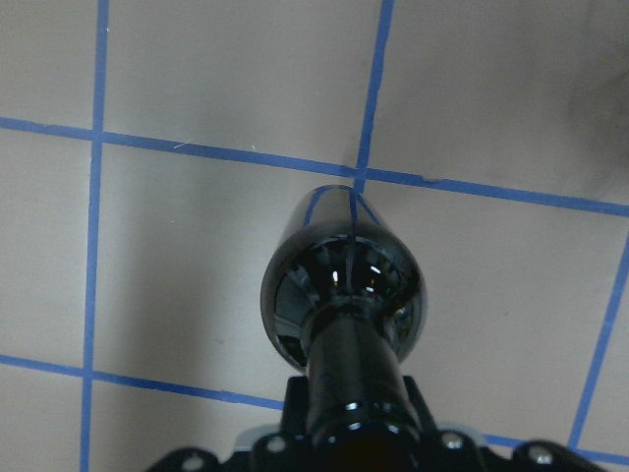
Of point column 275, row 276 and point column 154, row 185, nearest the camera position is point column 275, row 276.
In camera coordinates, point column 213, row 359 has a depth of 44.8 centimetres.
The camera sees point column 93, row 149 at a depth of 41.5 centimetres.
